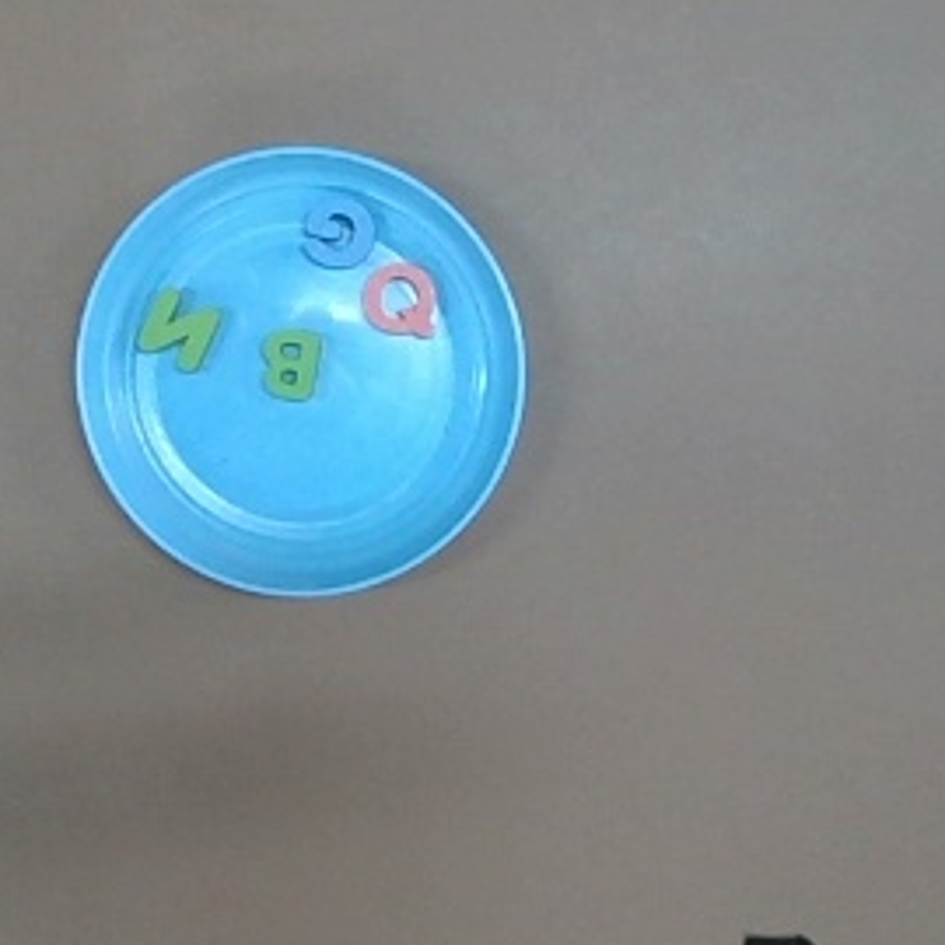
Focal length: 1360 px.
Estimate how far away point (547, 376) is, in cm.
62.2
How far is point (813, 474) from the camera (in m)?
0.62
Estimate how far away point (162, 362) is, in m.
0.61
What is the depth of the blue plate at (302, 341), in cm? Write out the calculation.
Real size ≈ 19.8 cm
Edge pixels: (301, 148), (301, 593)
Size in pixels = 593 − 148 = 445 px
Depth = focal length × real size / size in pixels = 1360 × 19.8 / 445 = 60.5 cm
